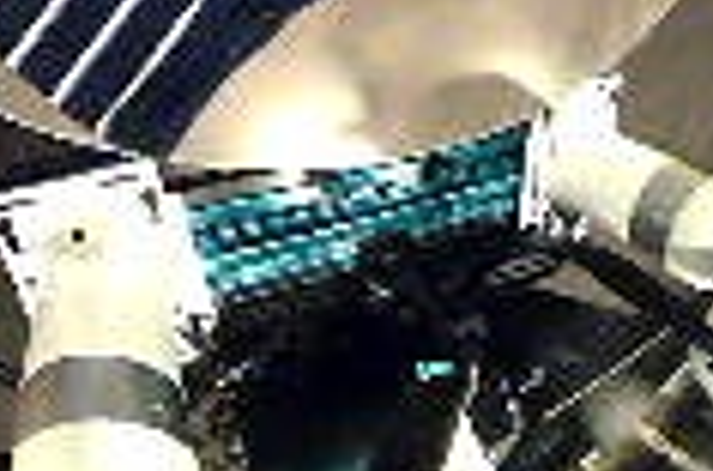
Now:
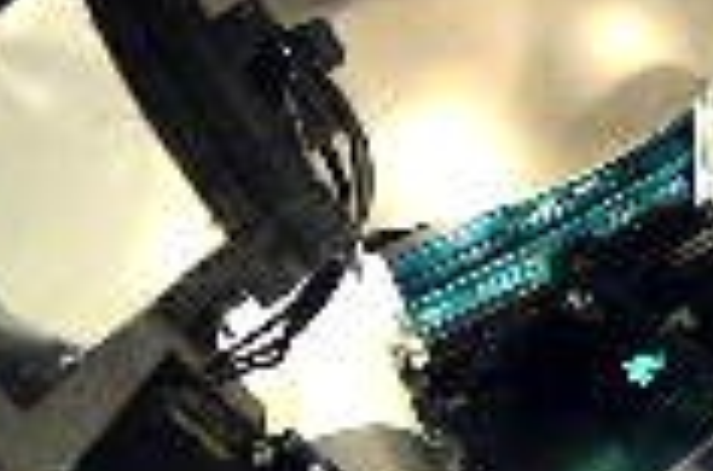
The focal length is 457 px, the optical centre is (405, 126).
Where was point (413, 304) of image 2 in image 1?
[208, 260]
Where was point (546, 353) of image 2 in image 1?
[341, 341]
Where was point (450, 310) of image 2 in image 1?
[246, 276]
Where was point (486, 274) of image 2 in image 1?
[288, 247]
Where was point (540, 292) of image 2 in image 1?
[342, 279]
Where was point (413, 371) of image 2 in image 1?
[201, 333]
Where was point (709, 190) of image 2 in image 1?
[534, 216]
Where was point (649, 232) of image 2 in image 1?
[466, 245]
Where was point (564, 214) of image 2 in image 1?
[379, 204]
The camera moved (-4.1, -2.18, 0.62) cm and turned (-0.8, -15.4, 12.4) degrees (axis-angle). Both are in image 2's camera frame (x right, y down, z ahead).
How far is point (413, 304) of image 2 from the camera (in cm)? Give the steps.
In image 1: (208, 260)
Lens distortion: too large to triangulate
Estimated depth ~ 35.7 cm
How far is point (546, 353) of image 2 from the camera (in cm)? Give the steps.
In image 1: (341, 341)
Lens distortion: too large to triangulate
Estimated depth ~ 41.6 cm
